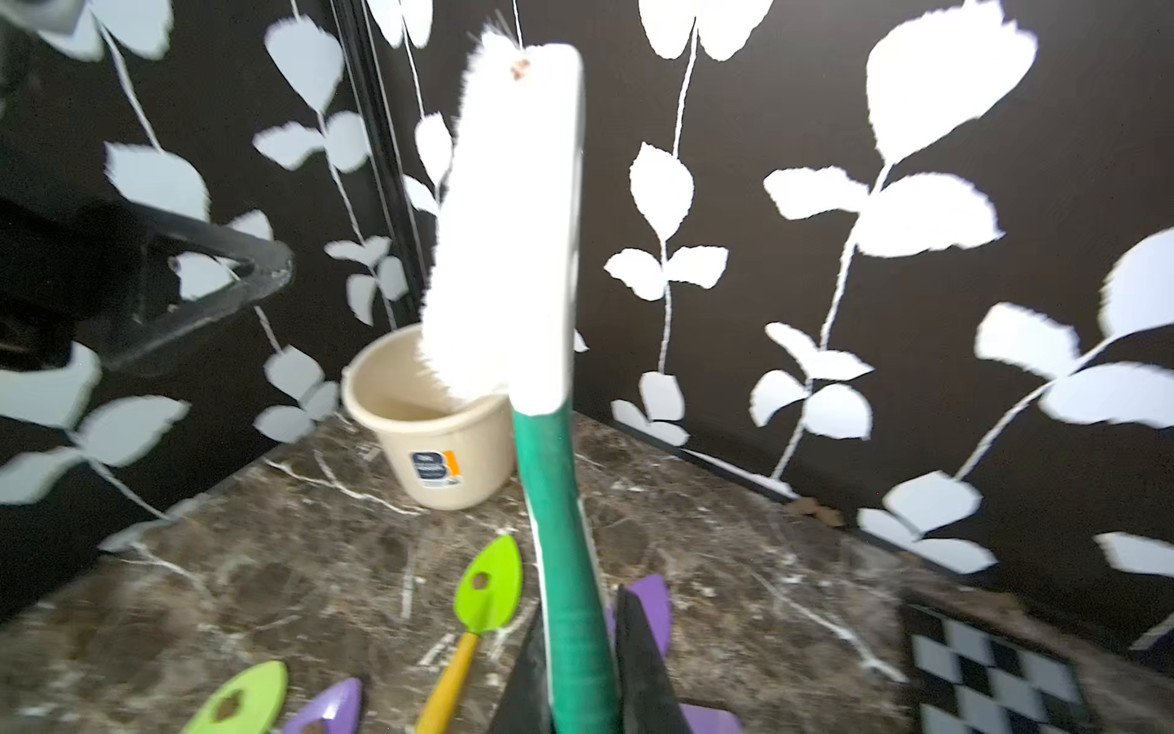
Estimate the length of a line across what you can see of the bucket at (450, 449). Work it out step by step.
Actual span ~ 24.6 cm
Edges: (380, 338), (492, 493)
Apparent span = sqrt((492 - 380)**2 + (493 - 338)**2) = 191 px
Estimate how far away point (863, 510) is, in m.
0.565
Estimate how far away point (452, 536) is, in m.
0.541
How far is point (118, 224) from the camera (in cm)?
17.2
